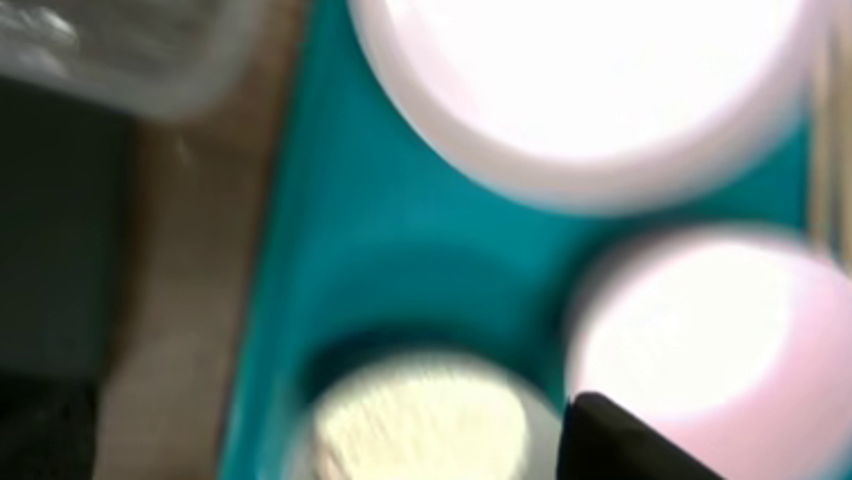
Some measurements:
How far ahead of the fingertips, along the approach axis, is the teal tray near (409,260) (cm)? Digits only.
19.7
how far sideways is the teal tray from the tool tip
I need it in cm.
3.5 to the right
